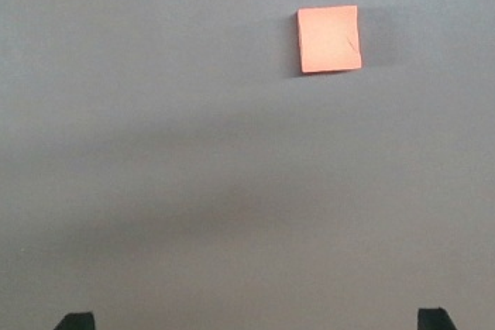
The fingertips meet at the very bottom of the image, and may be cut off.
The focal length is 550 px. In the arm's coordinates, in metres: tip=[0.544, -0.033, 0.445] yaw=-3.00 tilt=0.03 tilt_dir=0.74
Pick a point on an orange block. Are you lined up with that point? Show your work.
Orange block: at (329, 31)
Spot straight below the gripper: (291, 117)
Error right in the image ≈ 0.040 m
Error up in the image ≈ 0.094 m
Image right, in the arm's axes = (cos(yaw), sin(yaw)) = (cos(-3.00), sin(-3.00)) = (-0.990, -0.141)
Image up, in the arm's axes = (-sin(yaw), cos(yaw)) = (0.141, -0.990)
Move = error right × image right + error up × image up = 0.040 × (-0.990, -0.141) + 0.094 × (0.141, -0.990) = (-0.026, -0.099) m
Target = tip + move = (0.544, -0.033) + (-0.026, -0.099) = (0.518, -0.132) m
Length of the move = √((-0.026)² + (-0.099)²) = 0.102 m
Lined up (within 0.02 m)? 0.102 ≥ 0.02, so no
